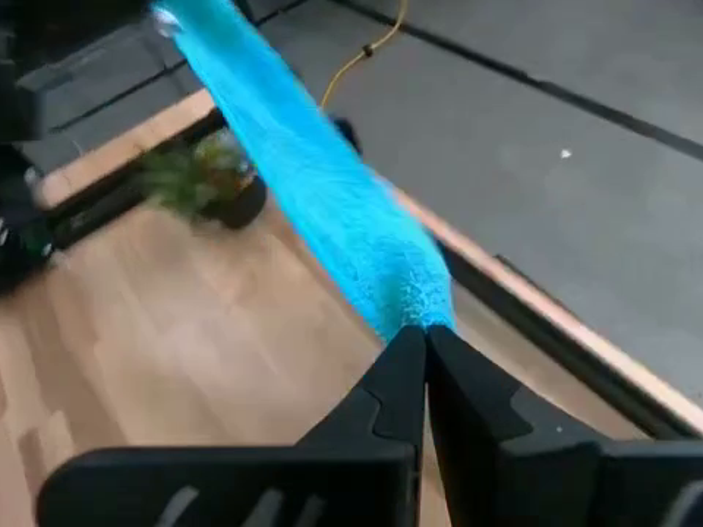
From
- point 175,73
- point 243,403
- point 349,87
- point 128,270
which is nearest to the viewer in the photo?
point 243,403

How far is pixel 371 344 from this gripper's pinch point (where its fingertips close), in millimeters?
332

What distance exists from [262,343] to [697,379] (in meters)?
1.23

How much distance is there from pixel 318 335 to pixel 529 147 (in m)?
1.63

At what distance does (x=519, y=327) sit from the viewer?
41.1 cm

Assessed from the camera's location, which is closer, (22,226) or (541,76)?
(22,226)

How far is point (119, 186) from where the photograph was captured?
65.5cm

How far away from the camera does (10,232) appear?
0.58 meters

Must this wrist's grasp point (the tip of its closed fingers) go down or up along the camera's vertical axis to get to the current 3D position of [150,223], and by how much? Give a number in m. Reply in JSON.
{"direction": "up", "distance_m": 0.070}

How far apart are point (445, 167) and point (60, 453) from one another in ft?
5.37

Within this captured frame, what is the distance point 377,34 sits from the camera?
8.491 feet

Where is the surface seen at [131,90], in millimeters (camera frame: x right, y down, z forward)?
(-1231, -974, 2740)

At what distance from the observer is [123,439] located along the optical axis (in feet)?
1.42

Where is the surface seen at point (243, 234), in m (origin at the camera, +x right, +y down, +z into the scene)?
(-0.124, -0.033, 0.563)

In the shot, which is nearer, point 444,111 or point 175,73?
point 444,111

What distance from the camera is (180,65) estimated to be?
9.239ft

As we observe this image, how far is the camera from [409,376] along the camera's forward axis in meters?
0.08

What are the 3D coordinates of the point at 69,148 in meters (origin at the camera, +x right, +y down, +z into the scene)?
(-1.424, -0.583, 2.494)

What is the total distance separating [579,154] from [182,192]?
164.7 cm

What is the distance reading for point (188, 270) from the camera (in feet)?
1.80

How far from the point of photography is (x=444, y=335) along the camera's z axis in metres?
0.10

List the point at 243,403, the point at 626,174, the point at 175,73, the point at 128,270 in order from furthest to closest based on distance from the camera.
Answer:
the point at 175,73 > the point at 626,174 > the point at 128,270 > the point at 243,403

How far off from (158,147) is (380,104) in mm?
1659

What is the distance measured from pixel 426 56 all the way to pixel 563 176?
1.07m

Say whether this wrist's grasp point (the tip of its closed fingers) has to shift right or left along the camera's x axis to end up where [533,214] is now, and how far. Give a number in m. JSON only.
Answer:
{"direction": "right", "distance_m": 0.617}

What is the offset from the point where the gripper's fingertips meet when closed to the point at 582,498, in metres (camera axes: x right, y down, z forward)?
(0.001, 0.001, -0.070)
